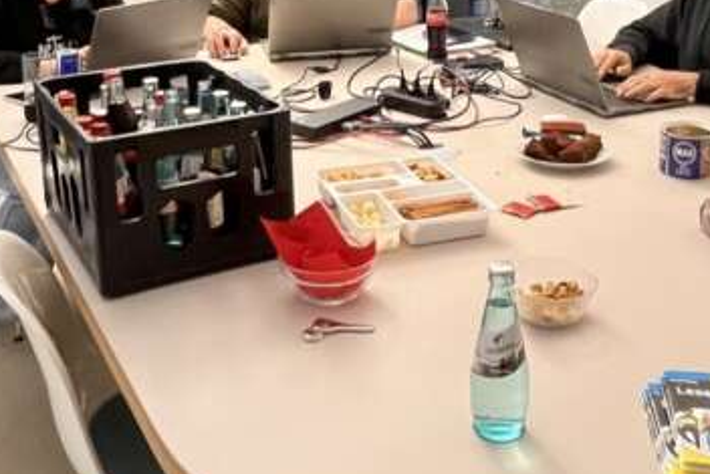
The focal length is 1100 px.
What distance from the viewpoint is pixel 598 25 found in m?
3.43

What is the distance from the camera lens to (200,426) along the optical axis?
128cm

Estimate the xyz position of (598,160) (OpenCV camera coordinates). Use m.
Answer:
(0.47, -0.15, 2.09)

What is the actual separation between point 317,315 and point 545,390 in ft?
1.18

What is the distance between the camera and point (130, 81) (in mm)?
2064

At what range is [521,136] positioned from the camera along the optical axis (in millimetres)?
2304

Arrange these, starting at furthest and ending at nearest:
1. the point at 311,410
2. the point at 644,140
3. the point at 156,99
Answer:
the point at 644,140
the point at 156,99
the point at 311,410

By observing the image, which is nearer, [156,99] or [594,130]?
[156,99]

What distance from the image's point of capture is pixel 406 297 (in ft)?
5.15

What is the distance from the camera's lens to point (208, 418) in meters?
1.30

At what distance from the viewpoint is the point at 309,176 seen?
80.7 inches

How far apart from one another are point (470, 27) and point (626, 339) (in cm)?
245

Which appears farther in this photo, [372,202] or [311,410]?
[372,202]

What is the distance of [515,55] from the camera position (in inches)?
115

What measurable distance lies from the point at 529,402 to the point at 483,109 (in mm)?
1340

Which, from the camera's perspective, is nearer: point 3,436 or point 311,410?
point 311,410

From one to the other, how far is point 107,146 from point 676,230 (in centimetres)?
91

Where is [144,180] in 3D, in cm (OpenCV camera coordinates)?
(-30, -8, 158)

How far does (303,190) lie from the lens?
6.49 ft

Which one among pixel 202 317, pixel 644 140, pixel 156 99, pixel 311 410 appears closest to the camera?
pixel 311 410

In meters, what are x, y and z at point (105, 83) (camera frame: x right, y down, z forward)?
(-0.43, -0.27, 1.93)

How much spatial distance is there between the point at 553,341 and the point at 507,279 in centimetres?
26

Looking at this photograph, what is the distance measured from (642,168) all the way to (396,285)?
713mm
